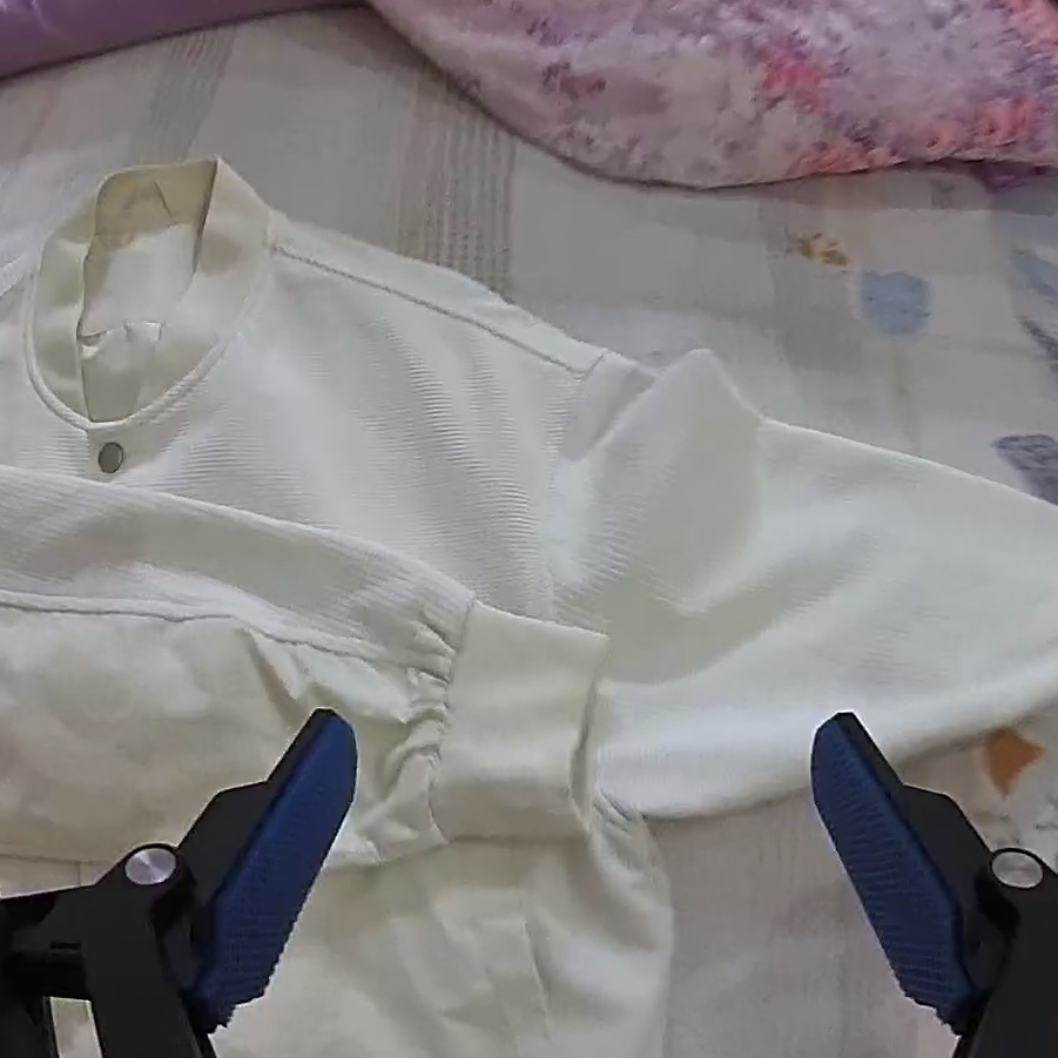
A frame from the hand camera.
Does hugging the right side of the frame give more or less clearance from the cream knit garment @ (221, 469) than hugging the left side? more
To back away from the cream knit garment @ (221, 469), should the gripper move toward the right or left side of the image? right
